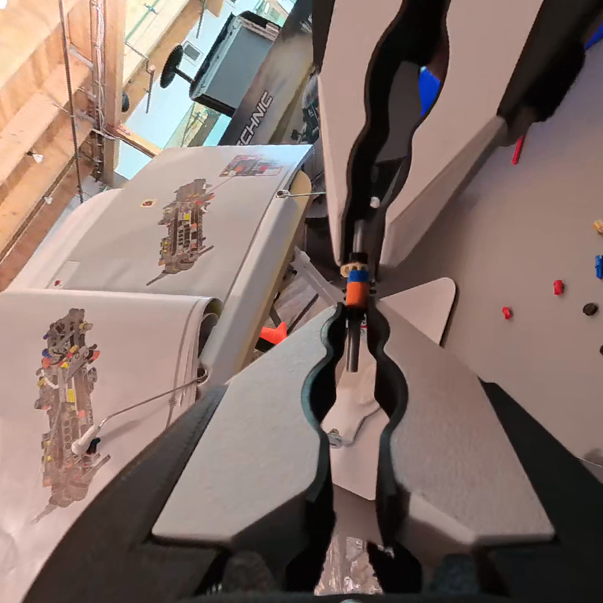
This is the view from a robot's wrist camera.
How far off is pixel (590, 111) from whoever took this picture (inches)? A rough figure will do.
13 in from the camera.
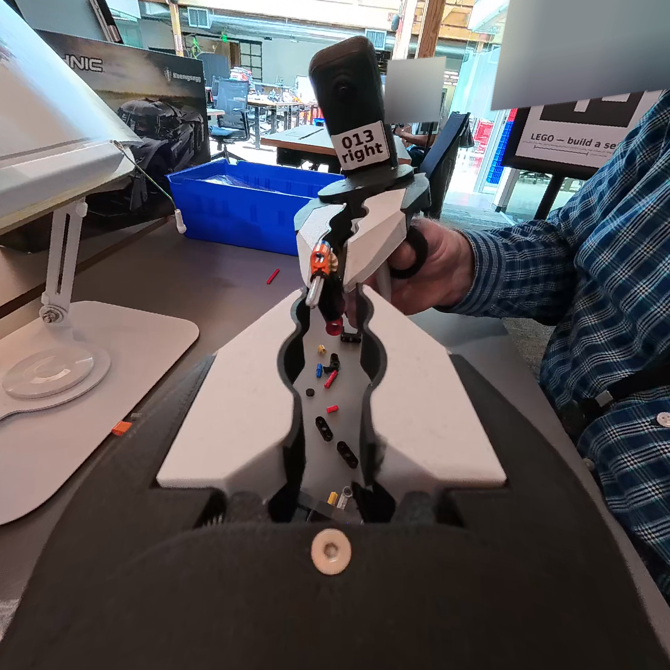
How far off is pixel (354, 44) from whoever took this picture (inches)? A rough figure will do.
8 in from the camera.
